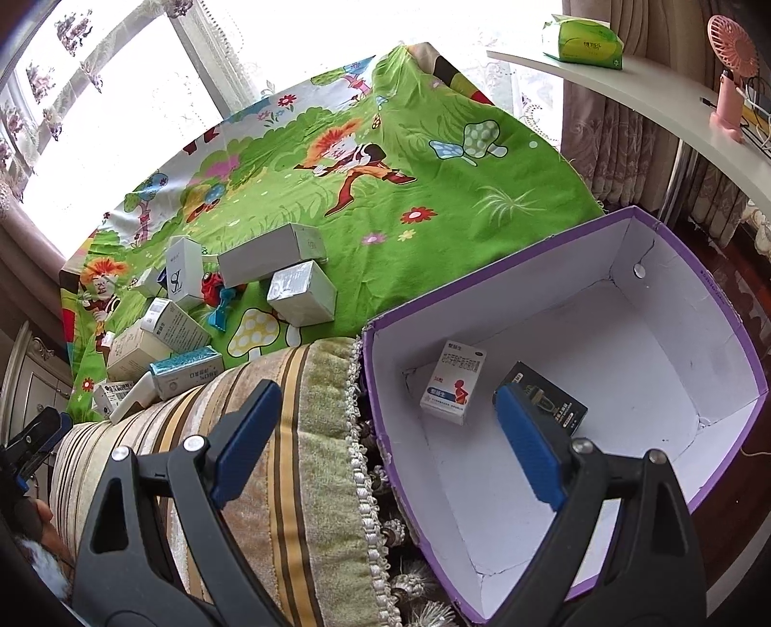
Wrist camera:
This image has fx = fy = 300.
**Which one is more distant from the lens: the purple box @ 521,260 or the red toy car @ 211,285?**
The red toy car.

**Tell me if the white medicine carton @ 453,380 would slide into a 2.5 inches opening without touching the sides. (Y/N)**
Y.

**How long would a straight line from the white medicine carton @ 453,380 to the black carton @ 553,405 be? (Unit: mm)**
94 millimeters.

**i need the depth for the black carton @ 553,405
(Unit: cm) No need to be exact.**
21 centimeters.

